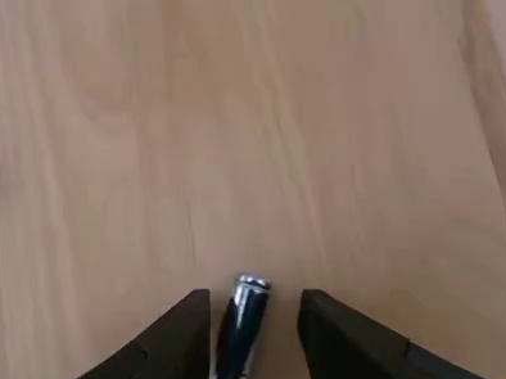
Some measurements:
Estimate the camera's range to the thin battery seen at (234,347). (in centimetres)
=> The depth is 10 cm.
